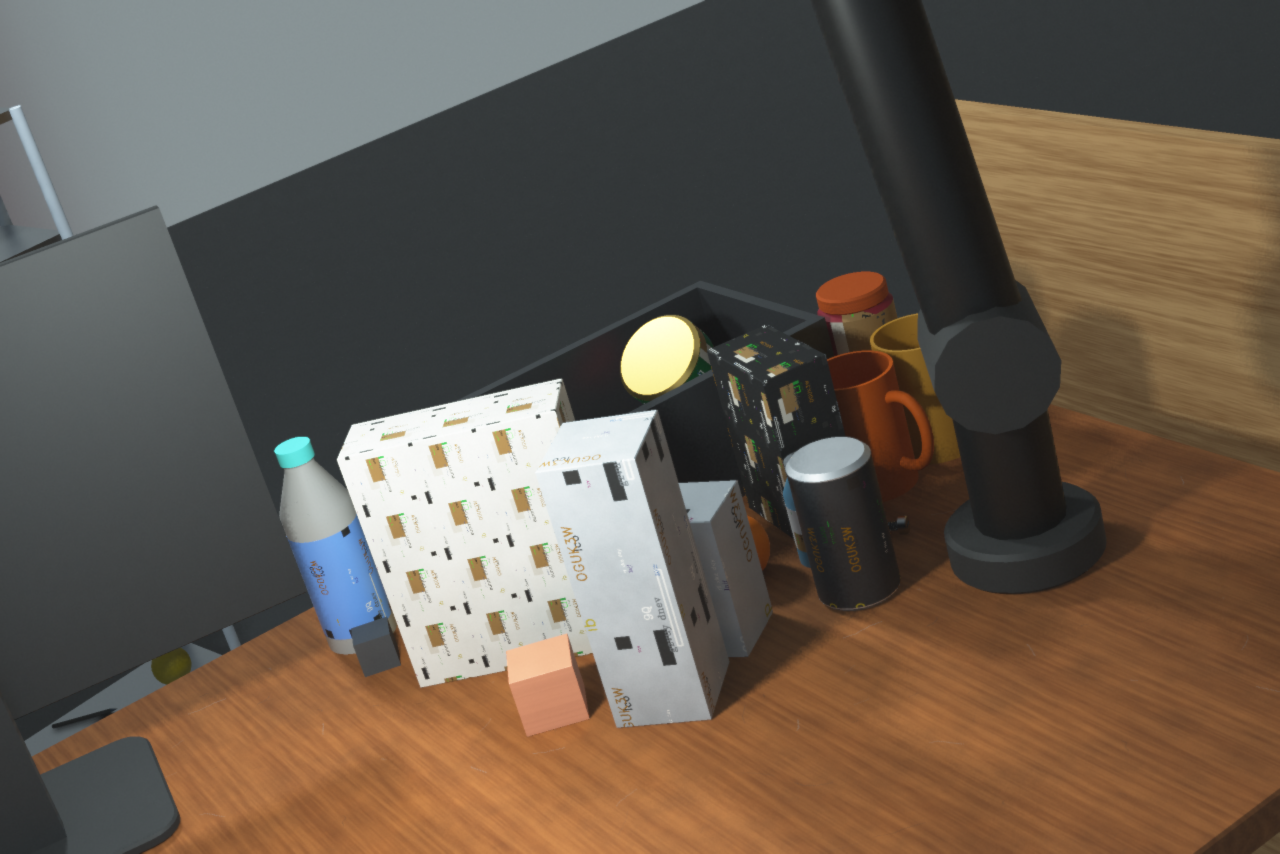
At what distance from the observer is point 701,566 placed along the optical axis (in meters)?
1.428

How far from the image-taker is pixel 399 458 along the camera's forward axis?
146.2 cm

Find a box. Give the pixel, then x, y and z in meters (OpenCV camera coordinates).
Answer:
[634,568], at (-0.004, 0.100, 1.354)

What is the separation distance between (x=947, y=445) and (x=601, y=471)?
44.5 centimetres

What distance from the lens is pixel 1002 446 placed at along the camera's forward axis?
141.5cm

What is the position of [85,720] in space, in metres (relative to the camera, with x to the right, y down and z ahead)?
(-0.934, 0.494, 3.235)

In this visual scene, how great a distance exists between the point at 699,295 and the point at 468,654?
489mm

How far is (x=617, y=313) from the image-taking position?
14.225 ft

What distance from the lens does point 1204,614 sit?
135.9 cm

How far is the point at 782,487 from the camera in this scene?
1585mm

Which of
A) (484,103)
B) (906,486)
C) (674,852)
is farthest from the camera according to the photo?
(484,103)

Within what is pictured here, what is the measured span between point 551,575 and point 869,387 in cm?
31.0

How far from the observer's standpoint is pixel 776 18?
21.008 feet

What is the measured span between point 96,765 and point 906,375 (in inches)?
29.23

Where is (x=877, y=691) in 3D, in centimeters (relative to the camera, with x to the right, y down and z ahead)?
(17.0, 19.0, 137.9)

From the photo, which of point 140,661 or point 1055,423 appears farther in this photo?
point 1055,423

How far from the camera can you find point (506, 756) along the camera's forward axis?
1429mm

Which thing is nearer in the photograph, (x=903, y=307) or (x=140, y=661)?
(x=140, y=661)
